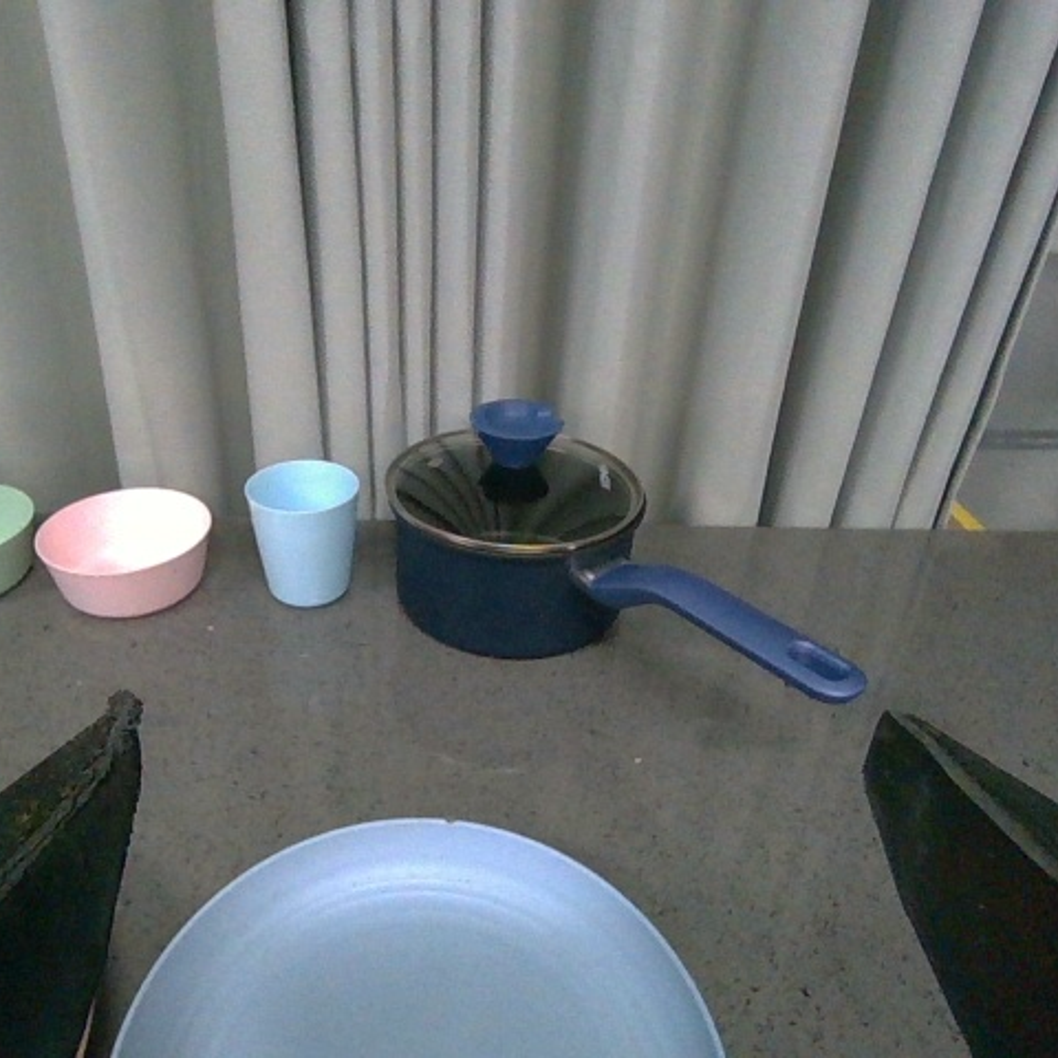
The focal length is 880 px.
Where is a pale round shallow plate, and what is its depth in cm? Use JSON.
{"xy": [402, 937], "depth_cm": 37.8}
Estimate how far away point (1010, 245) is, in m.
0.59
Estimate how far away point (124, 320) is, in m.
0.61
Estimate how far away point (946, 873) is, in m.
0.09
